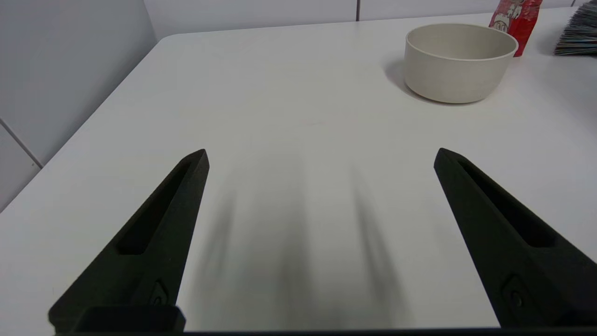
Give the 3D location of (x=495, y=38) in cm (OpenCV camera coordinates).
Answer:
(22.3, -15.5, 34.5)

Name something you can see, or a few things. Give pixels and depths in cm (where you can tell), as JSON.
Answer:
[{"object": "milk", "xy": [516, 21], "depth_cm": 39.0}, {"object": "bowl", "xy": [460, 60]}]

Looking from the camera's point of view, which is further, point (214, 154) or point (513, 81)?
point (513, 81)

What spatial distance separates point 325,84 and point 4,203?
0.352 m

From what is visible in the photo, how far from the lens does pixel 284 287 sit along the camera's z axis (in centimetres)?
19.0

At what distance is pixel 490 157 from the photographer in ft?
0.878

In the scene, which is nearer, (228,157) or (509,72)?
(228,157)

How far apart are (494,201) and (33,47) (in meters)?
0.424

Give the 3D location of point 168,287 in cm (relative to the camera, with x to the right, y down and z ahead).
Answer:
(-3.6, 3.1, 8.1)

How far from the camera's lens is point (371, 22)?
56.6 cm

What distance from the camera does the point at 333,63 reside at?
1.435 ft

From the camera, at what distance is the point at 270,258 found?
20.5cm

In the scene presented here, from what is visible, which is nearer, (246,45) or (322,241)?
(322,241)

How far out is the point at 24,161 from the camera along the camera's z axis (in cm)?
29.0

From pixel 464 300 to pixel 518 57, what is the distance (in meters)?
0.397

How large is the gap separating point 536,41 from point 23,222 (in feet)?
2.195

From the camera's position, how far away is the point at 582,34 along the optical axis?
39.5 cm

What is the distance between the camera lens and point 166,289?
0.262 feet
